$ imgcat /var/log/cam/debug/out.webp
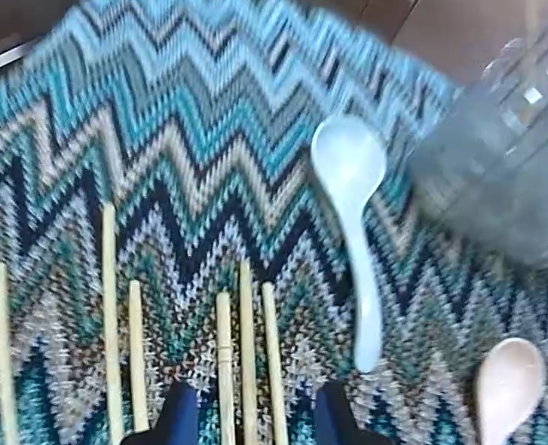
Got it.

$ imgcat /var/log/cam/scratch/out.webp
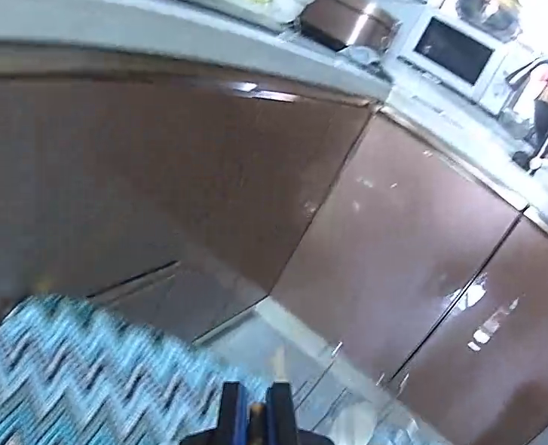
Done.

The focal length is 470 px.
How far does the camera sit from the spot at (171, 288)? 80.9 centimetres
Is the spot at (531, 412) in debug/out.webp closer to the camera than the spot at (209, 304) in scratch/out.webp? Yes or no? yes
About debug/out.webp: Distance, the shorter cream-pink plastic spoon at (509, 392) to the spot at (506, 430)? 2.2 centimetres
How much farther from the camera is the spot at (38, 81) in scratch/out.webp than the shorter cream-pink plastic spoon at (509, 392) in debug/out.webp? 10.9 centimetres
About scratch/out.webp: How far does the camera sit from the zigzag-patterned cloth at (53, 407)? 38.0 centimetres
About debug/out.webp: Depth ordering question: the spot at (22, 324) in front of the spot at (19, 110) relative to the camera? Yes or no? yes
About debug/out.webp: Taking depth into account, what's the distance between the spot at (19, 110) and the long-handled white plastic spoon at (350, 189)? 19.9 centimetres
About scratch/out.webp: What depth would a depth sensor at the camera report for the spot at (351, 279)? 127.8 centimetres
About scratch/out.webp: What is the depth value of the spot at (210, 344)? 124.6 centimetres
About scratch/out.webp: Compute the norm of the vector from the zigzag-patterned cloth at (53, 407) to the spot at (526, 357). 113.5 centimetres
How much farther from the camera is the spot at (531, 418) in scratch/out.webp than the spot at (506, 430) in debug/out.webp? 85.8 centimetres
